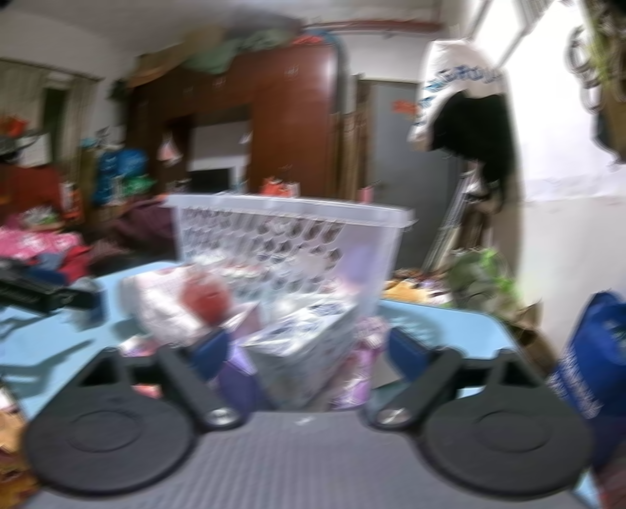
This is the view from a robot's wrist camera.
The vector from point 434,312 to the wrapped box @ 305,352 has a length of 30 centimetres.
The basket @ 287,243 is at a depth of 27 centimetres.
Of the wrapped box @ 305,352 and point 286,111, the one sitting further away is point 286,111.
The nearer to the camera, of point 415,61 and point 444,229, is point 444,229.
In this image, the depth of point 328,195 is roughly 244 centimetres.
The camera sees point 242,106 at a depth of 253 centimetres.
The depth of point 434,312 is 37 centimetres.
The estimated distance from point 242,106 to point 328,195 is 126 centimetres.
